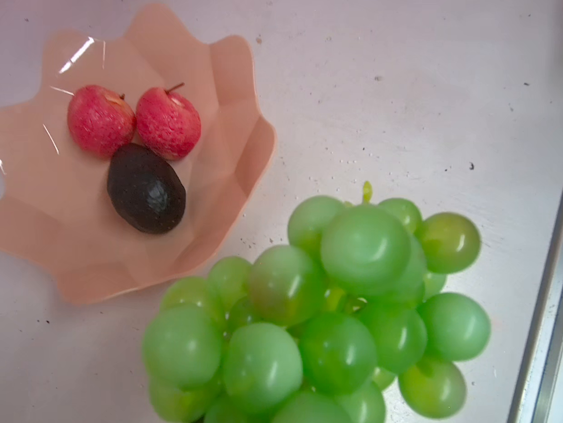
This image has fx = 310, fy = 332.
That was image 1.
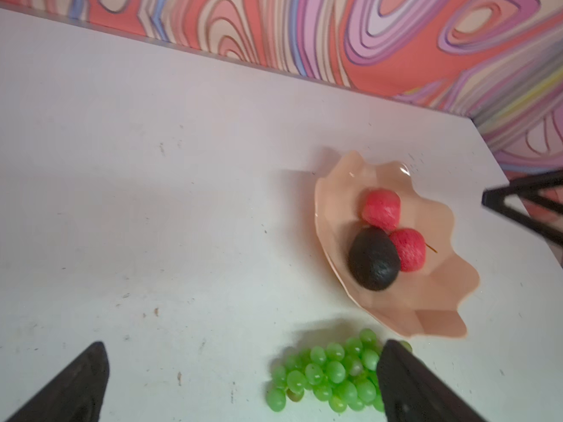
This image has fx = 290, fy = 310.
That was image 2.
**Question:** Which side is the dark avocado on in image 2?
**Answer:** right

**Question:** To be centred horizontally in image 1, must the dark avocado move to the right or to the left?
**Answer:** right

